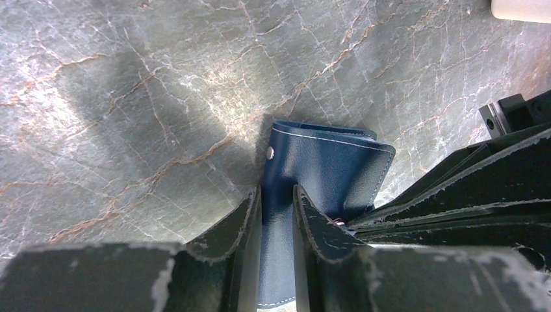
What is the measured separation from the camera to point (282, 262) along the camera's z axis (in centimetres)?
16.8

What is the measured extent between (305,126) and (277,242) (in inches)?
2.68

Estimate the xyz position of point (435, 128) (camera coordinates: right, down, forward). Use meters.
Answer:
(0.118, -0.022, 0.212)

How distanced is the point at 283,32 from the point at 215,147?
0.06m

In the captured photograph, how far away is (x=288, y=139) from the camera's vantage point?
13.6 cm

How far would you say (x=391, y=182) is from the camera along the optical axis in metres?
0.21

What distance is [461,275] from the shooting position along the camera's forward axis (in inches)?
1.23

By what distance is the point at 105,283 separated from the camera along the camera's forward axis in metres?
0.03

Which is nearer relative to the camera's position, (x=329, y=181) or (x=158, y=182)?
(x=158, y=182)

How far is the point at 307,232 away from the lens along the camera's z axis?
0.09 meters

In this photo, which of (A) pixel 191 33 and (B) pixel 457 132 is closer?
(A) pixel 191 33

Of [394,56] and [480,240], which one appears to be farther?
[394,56]

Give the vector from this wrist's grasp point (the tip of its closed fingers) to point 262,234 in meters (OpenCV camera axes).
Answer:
(-0.008, 0.026, 0.011)

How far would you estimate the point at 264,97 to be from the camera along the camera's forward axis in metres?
0.14

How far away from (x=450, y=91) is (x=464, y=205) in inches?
5.08

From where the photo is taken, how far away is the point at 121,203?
12.0 centimetres

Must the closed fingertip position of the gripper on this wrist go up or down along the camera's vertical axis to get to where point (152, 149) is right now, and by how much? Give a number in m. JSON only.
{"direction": "up", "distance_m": 0.022}

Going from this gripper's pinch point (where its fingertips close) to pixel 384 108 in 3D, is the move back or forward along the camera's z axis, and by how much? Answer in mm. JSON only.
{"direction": "forward", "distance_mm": 28}

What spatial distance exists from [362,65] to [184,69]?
0.315 ft

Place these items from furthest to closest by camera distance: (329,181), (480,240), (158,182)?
(329,181) > (158,182) > (480,240)

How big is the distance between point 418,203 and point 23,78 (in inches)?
6.09

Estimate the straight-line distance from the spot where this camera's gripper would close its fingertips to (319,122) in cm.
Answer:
4.5

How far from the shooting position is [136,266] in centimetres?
3.2

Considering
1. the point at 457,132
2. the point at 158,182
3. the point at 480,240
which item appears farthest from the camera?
the point at 457,132

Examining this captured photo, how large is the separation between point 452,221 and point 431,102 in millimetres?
114

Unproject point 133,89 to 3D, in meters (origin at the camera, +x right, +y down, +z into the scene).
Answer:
(-0.056, -0.026, 0.107)

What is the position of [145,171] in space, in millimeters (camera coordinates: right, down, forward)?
(-58, 6, 120)
